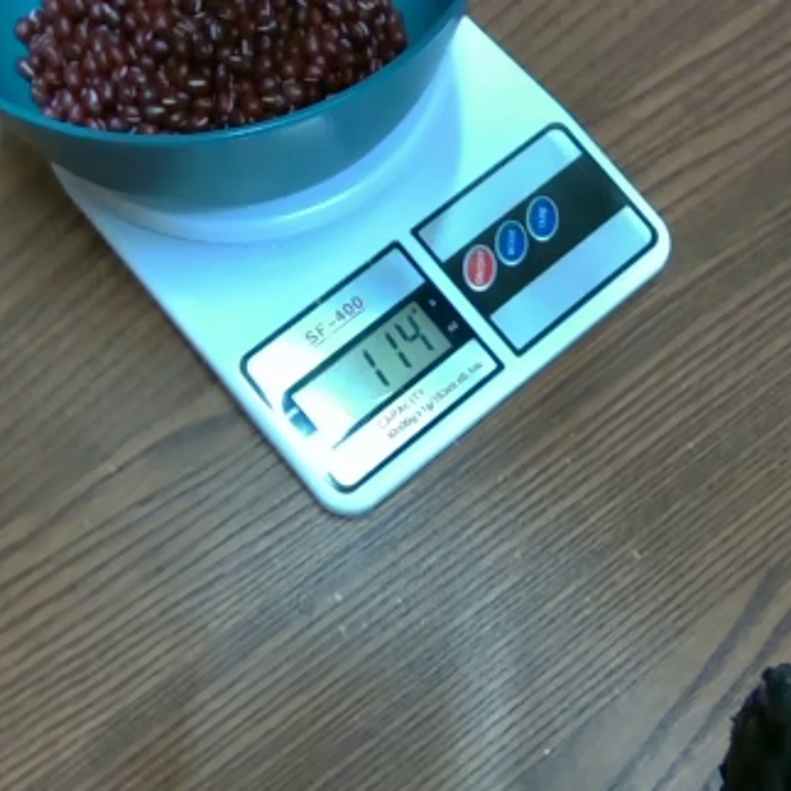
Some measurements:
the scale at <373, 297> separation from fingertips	0.185 metres
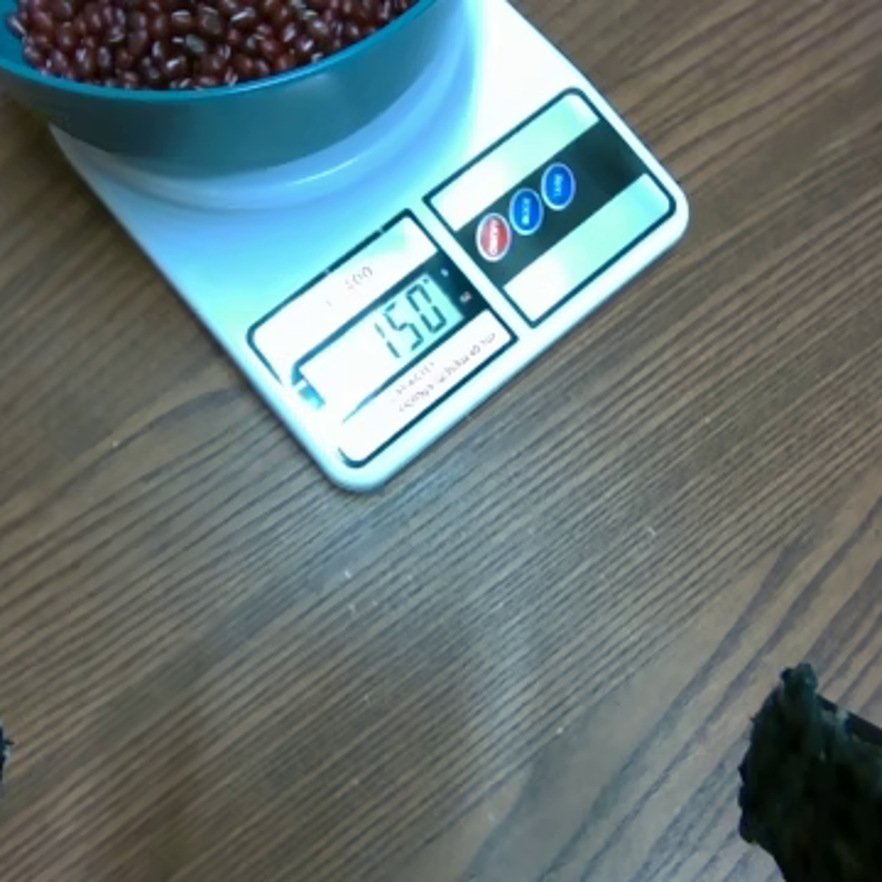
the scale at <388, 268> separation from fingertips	0.182 metres
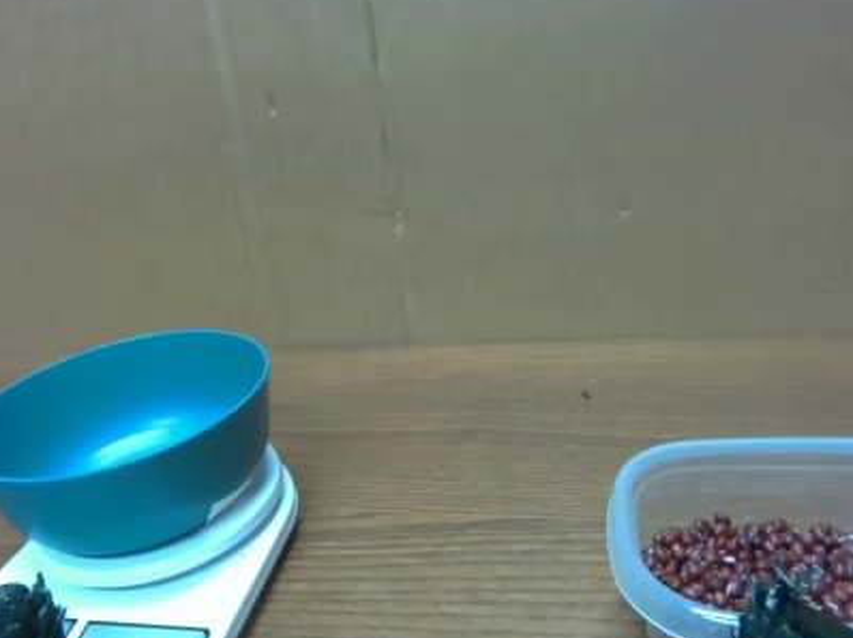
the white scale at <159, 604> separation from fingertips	0.286 metres
